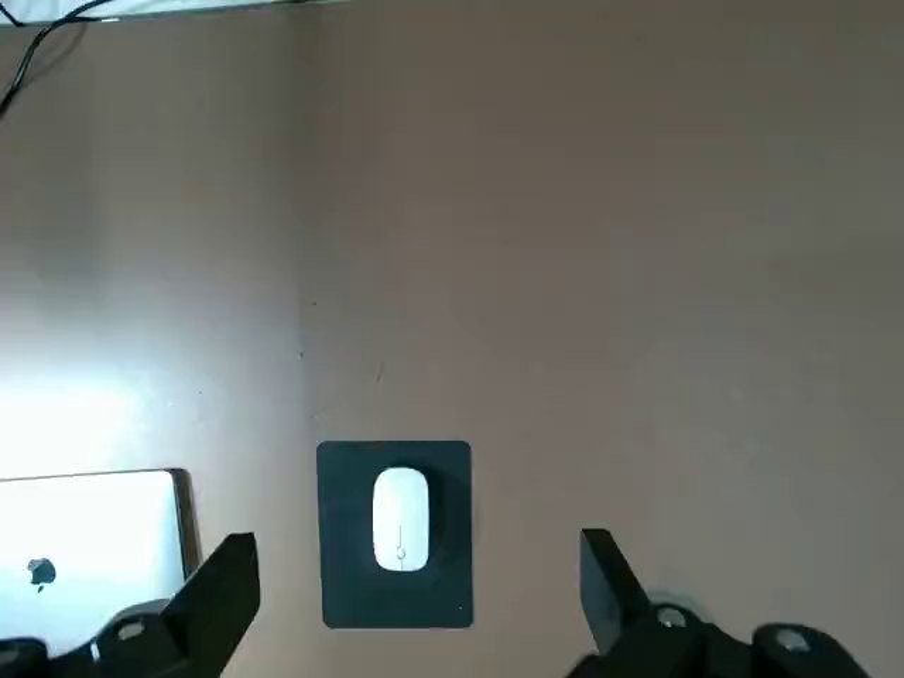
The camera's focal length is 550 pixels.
Input: To grasp the white mouse @ x=400, y=488, what opening width is needed?
Output: 5.7 cm
Input: Next: overall length of the white mouse @ x=400, y=488.
Output: 10.9 cm
